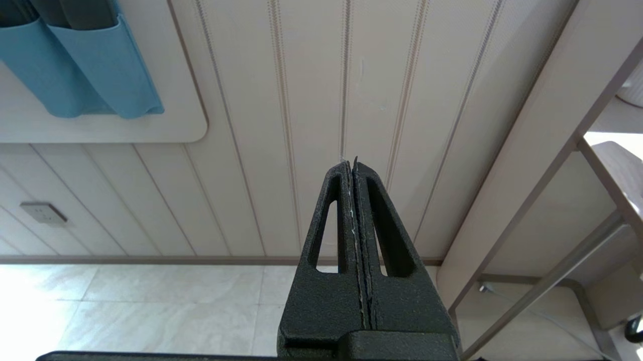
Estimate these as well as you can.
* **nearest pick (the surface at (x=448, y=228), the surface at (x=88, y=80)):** the surface at (x=88, y=80)
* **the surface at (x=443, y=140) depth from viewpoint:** 0.69 metres
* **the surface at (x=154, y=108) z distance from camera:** 0.60 metres
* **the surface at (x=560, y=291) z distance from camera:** 1.00 metres
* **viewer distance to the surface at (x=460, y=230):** 0.89 metres
